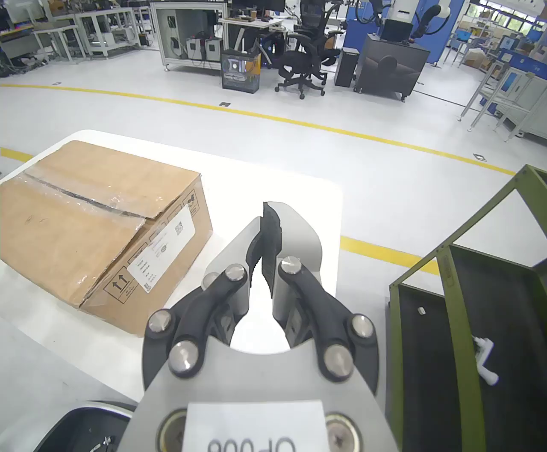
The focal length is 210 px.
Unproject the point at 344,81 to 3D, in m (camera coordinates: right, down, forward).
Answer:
(1.267, -2.181, 3.117)

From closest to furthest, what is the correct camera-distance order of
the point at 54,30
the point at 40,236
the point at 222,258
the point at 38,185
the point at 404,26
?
the point at 222,258
the point at 40,236
the point at 38,185
the point at 404,26
the point at 54,30

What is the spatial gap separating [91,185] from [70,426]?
0.66 m

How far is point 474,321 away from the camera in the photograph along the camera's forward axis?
0.54 m

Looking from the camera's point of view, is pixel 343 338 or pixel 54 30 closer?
pixel 343 338

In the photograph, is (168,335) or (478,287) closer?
(168,335)

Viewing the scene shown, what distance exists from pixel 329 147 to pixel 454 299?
1.65m

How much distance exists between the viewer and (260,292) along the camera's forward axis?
15.51 inches

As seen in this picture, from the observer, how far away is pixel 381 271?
3.722ft

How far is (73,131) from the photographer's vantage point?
1.90 metres

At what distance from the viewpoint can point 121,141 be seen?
28.14 inches

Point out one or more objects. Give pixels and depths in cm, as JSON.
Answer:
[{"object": "box", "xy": [86, 223], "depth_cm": 27.1}]

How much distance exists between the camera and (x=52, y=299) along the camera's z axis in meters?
0.36

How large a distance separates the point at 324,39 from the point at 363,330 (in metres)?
3.37

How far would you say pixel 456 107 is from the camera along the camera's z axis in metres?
3.10

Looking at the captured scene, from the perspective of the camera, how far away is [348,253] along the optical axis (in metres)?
1.20

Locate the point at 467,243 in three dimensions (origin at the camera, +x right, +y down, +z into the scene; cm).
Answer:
(138.2, 15.4, 130.0)

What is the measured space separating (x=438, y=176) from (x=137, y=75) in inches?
160.68
